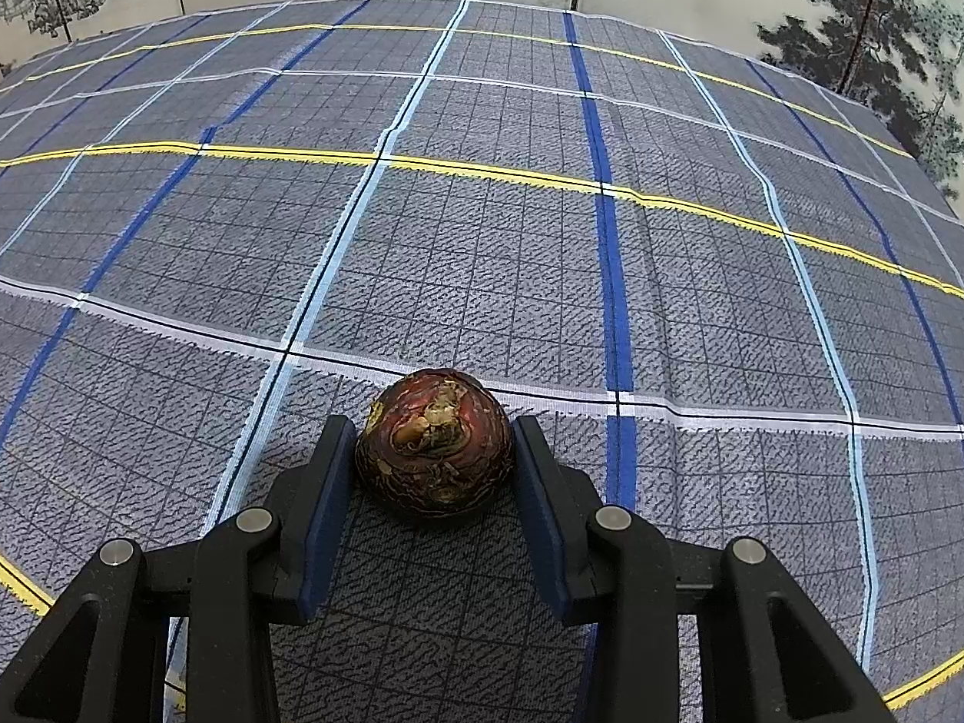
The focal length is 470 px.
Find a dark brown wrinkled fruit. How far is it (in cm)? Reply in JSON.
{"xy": [433, 452], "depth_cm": 10.0}
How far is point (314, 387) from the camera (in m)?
0.138
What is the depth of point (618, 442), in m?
0.123
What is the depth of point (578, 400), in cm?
13.3
